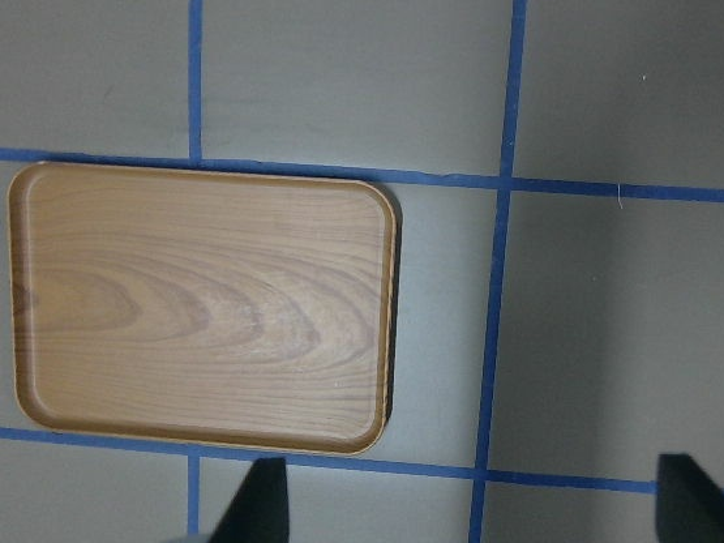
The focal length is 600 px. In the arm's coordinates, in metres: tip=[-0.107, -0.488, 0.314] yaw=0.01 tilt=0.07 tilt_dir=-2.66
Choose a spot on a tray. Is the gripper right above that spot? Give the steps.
Tray: at (210, 308)
Where the gripper would land: (461, 270)
Offset right in the image ≈ -0.204 m
Offset up in the image ≈ -0.032 m
Image right, in the arm's axes = (cos(yaw), sin(yaw)) = (cos(0.01), sin(0.01)) = (1.000, 0.010)
Image up, in the arm's axes = (-sin(yaw), cos(yaw)) = (-0.010, 1.000)
Move = offset right · image right + offset up · image up = -0.204 · (1.000, 0.010) + (-0.032) · (-0.010, 1.000) = (-0.204, -0.034) m
Target = tip + move = (-0.107, -0.488) + (-0.204, -0.034) = (-0.311, -0.522) m
Length of the move = √((-0.204)² + (-0.034)²) = 0.207 m
Lined up (within 0.02 m)? 0.207 ≥ 0.02, so no
